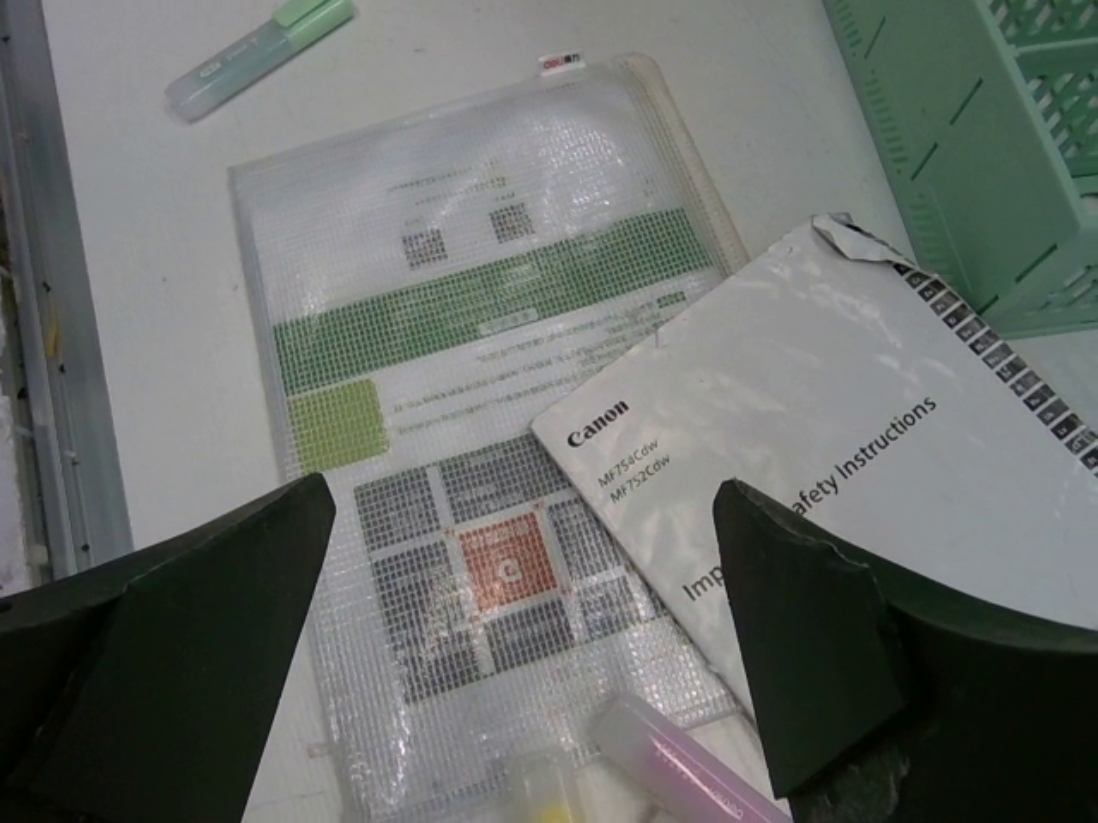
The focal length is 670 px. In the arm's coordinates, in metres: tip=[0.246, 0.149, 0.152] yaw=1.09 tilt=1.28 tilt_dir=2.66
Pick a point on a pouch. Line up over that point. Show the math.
Pouch: pixel (464, 393)
Spot straight below the gripper: (535, 589)
Error right in the picture: about -0.034 m
Error up in the picture: about 0.086 m
Picture right, in the arm's axes = (cos(yaw), sin(yaw)) = (cos(1.09), sin(1.09)) = (0.462, 0.887)
Picture up, in the arm's axes = (-sin(yaw), cos(yaw)) = (-0.887, 0.462)
Move = error right * picture right + error up * picture up = -0.034 * (0.462, 0.887) + 0.086 * (-0.887, 0.462) = (-0.092, 0.010) m
Goal = tip + move = (0.246, 0.149) + (-0.092, 0.010) = (0.154, 0.159) m
Distance to move = sqrt((-0.092)^2 + 0.010^2) = 0.093 m
Lined up already (within 0.02 m)? 0.093 >= 0.02, so no
